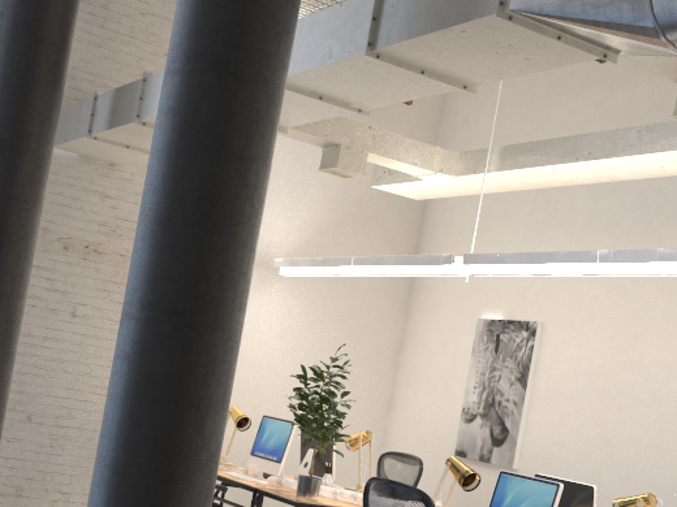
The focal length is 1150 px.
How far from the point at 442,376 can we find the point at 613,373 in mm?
1968

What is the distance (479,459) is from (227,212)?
17.5ft

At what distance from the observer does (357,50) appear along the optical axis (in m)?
5.43

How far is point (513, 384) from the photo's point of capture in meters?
9.38

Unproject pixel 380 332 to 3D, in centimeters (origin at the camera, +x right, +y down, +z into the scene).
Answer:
(39, 73, 1070)

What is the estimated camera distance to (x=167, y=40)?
31.4ft

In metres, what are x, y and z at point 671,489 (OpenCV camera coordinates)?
(2.25, 1.61, 7.94)

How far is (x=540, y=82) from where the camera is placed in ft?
32.9

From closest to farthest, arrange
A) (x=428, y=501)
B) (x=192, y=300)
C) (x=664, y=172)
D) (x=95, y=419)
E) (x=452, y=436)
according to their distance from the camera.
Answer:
(x=192, y=300)
(x=428, y=501)
(x=664, y=172)
(x=95, y=419)
(x=452, y=436)

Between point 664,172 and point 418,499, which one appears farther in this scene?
point 664,172

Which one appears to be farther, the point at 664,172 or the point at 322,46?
the point at 664,172

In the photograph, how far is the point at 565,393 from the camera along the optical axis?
29.4 ft

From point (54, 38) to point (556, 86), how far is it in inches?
168

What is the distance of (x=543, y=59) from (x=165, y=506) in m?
2.46

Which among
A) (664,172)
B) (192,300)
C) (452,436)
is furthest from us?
(452,436)

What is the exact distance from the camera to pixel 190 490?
467 centimetres

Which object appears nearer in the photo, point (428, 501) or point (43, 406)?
point (428, 501)

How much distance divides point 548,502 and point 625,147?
2.13 m

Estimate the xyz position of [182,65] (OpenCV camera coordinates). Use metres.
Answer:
(-0.65, -0.78, 4.87)

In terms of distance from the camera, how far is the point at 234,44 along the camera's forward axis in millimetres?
4832

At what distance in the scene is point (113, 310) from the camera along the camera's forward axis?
9.26 meters

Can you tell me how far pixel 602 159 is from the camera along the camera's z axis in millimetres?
7029

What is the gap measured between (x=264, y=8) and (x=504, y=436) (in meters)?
5.35
